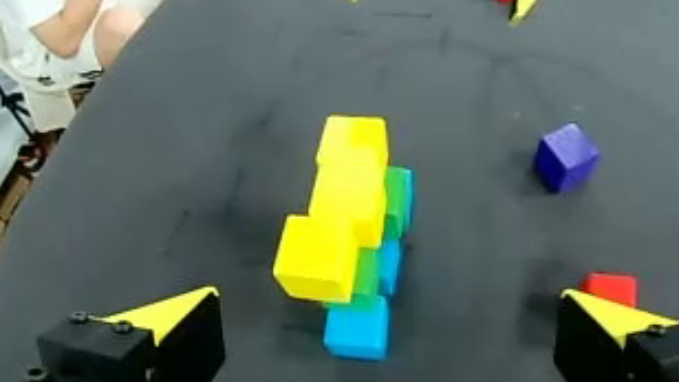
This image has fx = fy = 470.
Would the purple cube at pixel <569, 155> have a bigger row number than the blue cube at pixel <358, 327> in an image array where row 0 is the top?
No
To centre the red cube at pixel <613, 288> by trimming the frame, which side should I trim, right or left?
Left
If I tell a helper to swap the yellow cube at pixel <314, 266> with the red cube at pixel <613, 288>, in which direction would they carry the red cube at pixel <613, 288> across the image, left or right?
Left
Does the yellow cube at pixel <314, 266> miss out on being the more distant of it and the purple cube at pixel <569, 155> from the lens?
Yes
After a horizontal flip of the picture, would the blue cube at pixel <358, 327> sit further to the right or left than the purple cube at pixel <569, 155>?
Right
If the blue cube at pixel <358, 327>'s image x-coordinate (increasing rightward) were mistakenly reported using the purple cube at pixel <569, 155>'s, would the value be too large or too small?
Too large
